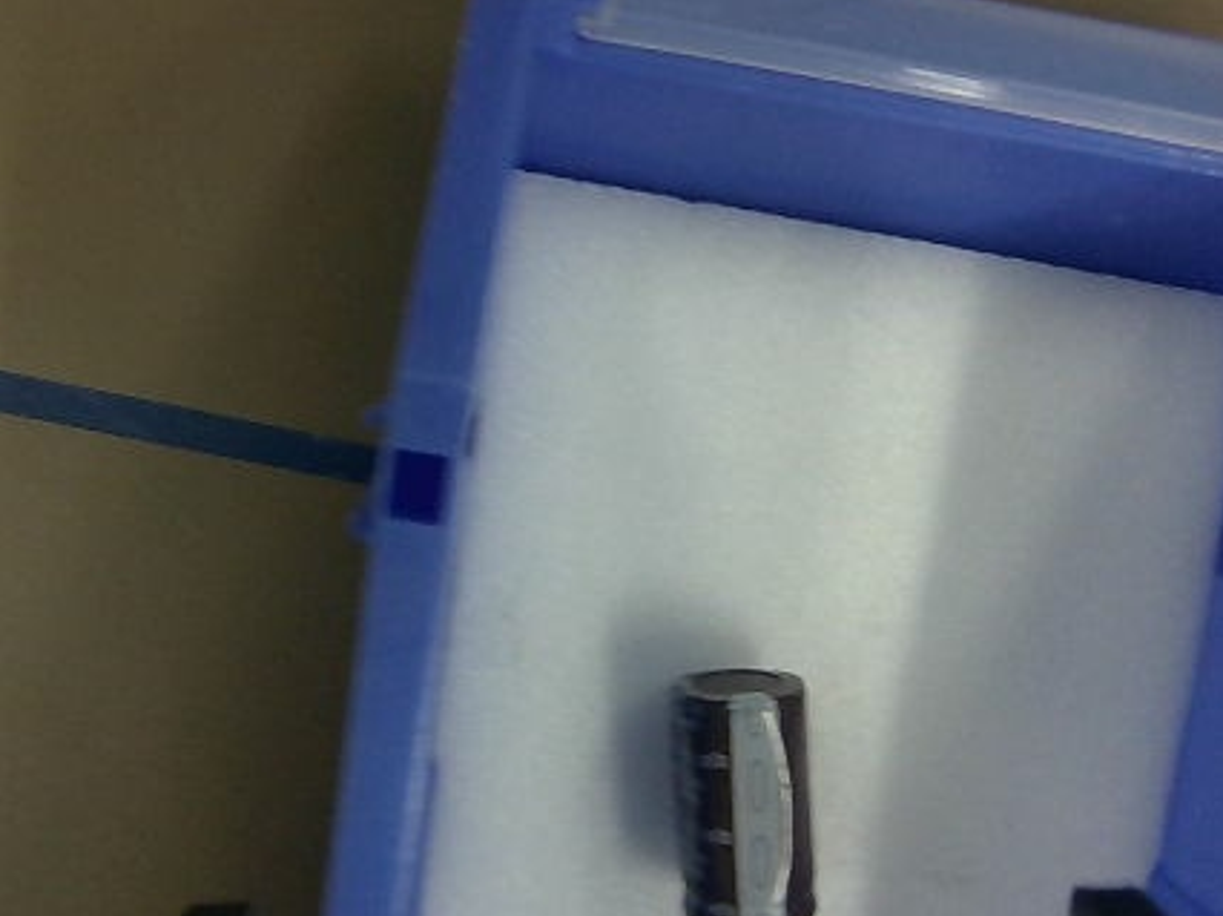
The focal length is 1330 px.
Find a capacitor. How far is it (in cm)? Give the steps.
Pixel: (736, 719)
Endpoints: (678, 806), (807, 801)
Span in pixels = √((807 - 678)² + (806 - 801)²) = 129 px
Physical span ≈ 2.8 cm
Depth = focal length · physical span / span in pixels = 1330 · 2.8 / 129 = 28.9 cm
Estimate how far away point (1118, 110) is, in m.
0.26
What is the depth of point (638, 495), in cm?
30.5
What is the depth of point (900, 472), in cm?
30.9
